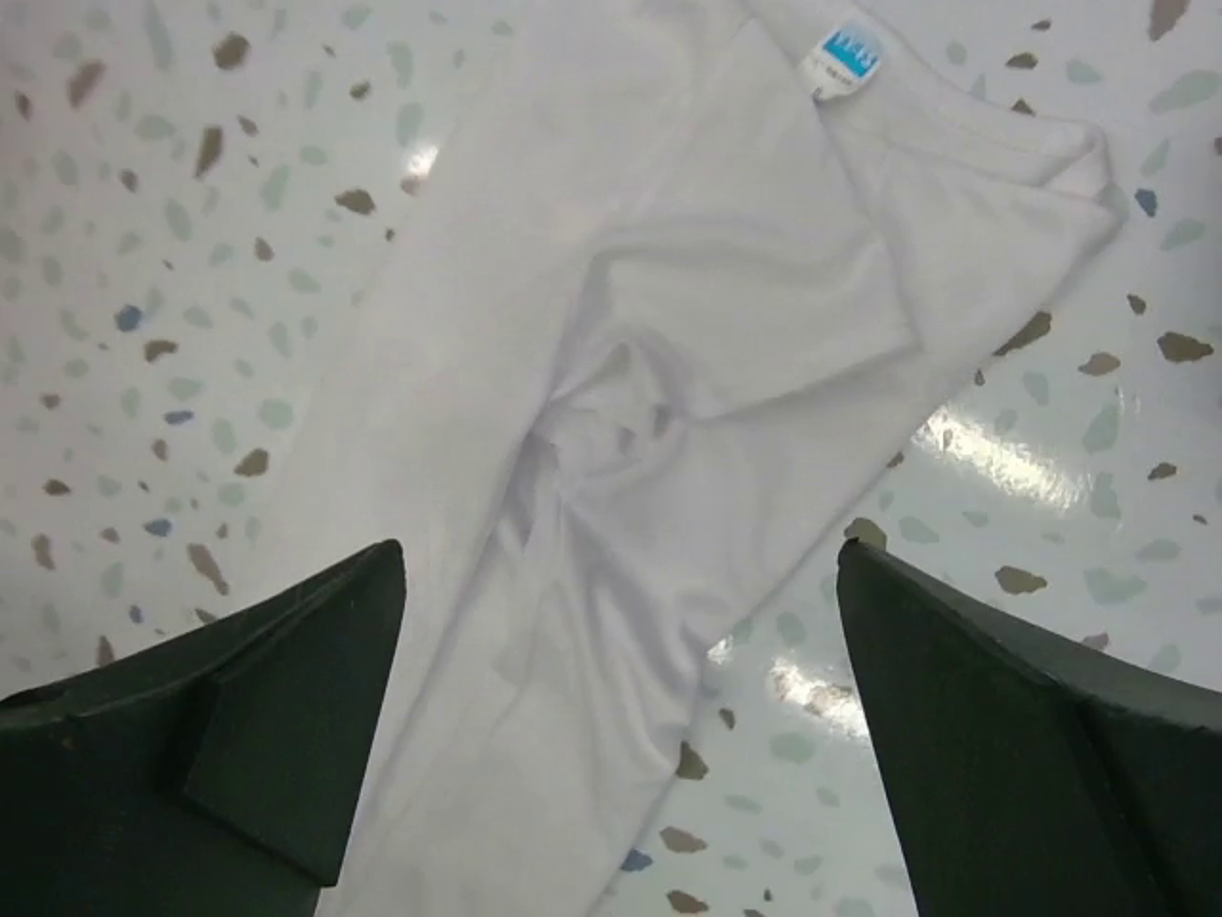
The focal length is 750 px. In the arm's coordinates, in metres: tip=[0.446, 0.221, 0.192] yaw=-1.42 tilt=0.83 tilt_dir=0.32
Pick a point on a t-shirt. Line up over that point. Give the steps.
T-shirt: at (680, 291)
Going straight down, the gripper lands at: (697, 489)
Error right in the picture ≈ -0.008 m
Error up in the picture ≈ 0.083 m
Picture right, in the arm's axes = (cos(yaw), sin(yaw)) = (cos(-1.42), sin(-1.42)) = (0.150, -0.989)
Picture up, in the arm's axes = (-sin(yaw), cos(yaw)) = (0.989, 0.150)
Move = error right × picture right + error up × picture up = -0.008 × (0.150, -0.989) + 0.083 × (0.989, 0.150) = (0.081, 0.020) m
New position = tip + move = (0.446, 0.221) + (0.081, 0.020) = (0.527, 0.241) m
Length of the move = √(0.081² + 0.020²) = 0.083 m
Lined up before moving (within 0.02 m)? 0.083 ≥ 0.02, so no
